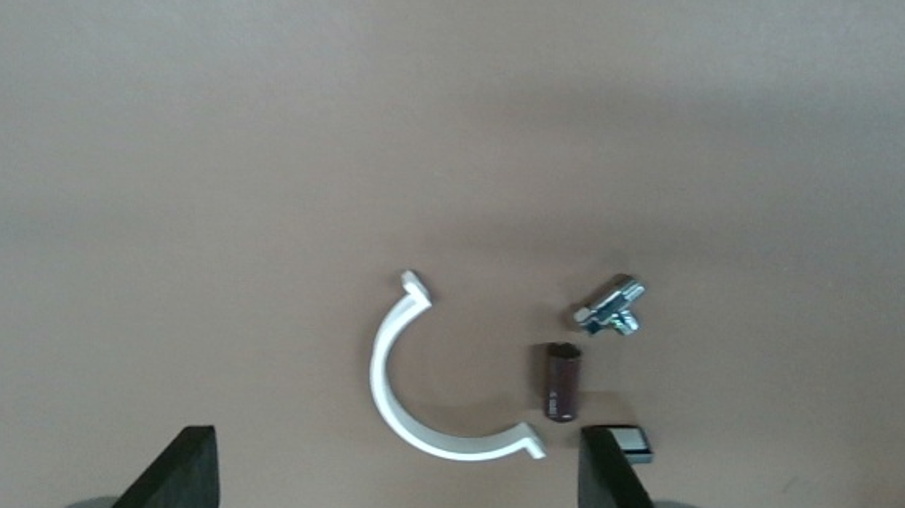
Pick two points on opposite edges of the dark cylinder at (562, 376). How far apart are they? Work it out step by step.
True size: about 6.6 cm
Edge pixels: (560, 421), (564, 343)
Size in the image = sqrt((564 - 560)^2 + (421 - 343)^2) = 78 px
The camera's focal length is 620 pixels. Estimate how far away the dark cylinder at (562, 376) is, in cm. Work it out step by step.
Distance from the camera = focal length * true size / size in the image = 620 * 6.6 / 78 = 52.5 cm
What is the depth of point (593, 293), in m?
0.514
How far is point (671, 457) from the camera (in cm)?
55.9
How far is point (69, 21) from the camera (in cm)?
45.0
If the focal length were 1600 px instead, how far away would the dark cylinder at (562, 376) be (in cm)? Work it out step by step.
Distance from the camera = focal length * true size / size in the image = 1600 * 6.6 / 78 = 135.4 cm
